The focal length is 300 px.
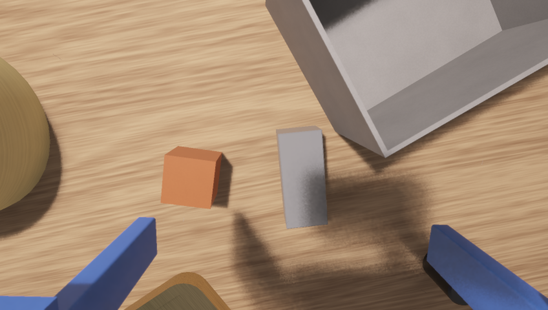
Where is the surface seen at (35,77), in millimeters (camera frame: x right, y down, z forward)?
(-143, -46, 182)

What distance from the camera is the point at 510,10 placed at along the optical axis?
173mm

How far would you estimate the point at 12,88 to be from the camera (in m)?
0.17

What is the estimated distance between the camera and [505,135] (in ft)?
0.66

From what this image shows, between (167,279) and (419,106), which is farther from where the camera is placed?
(167,279)

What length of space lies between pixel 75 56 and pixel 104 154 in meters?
0.06

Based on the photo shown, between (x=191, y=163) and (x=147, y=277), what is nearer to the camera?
(x=191, y=163)

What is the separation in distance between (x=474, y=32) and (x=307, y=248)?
17.4 cm

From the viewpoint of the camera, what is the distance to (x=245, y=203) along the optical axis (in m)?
0.20

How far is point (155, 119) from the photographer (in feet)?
0.62

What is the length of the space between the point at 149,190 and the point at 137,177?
1.1cm

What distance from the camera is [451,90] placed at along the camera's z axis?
139mm

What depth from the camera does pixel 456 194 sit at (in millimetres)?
209

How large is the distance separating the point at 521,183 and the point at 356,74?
141 millimetres

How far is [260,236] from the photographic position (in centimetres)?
20.9

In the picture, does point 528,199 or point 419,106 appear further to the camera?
point 528,199

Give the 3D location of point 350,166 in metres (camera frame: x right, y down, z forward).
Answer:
(0.051, 0.008, 0.202)
